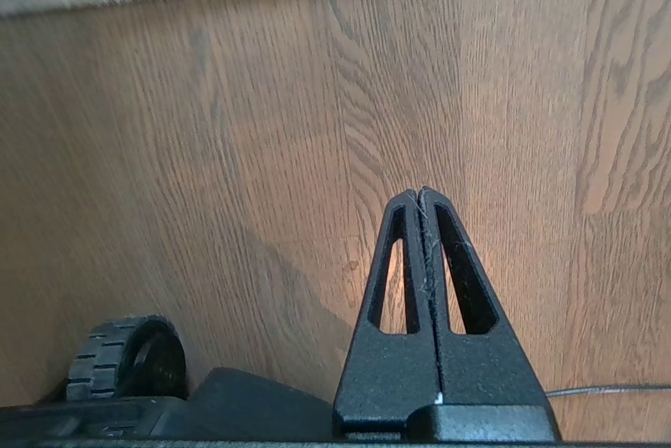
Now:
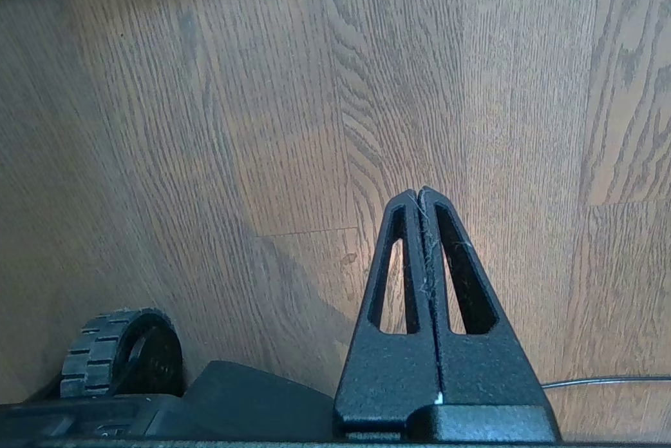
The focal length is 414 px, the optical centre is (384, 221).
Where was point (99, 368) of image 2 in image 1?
[105, 372]
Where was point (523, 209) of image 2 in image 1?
[520, 217]
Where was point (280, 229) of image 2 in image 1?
[283, 237]
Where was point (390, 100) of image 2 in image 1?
[391, 112]
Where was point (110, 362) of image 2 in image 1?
[115, 367]
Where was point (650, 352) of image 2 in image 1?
[648, 361]
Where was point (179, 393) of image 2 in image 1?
[183, 397]
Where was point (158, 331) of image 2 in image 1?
[163, 338]
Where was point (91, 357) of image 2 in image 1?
[98, 361]
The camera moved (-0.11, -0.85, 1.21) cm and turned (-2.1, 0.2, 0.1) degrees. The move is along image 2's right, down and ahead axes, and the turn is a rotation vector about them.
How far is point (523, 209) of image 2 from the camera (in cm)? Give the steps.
In image 1: (520, 217)
Lens distortion: small
Corrected for the turn = (520, 217) rotated by (2.1, -0.2, -0.1) degrees = (519, 202)
Parallax in y = 202 - 209 = -7 px, too small to triangulate
Depth by eye: about 46.1 cm
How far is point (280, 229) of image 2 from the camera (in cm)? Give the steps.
In image 1: (283, 237)
Lens distortion: small
Corrected for the turn = (283, 237) rotated by (2.1, -0.2, -0.1) degrees = (282, 222)
Parallax in y = 222 - 229 = -7 px, too small to triangulate
Depth by eye: about 48.0 cm
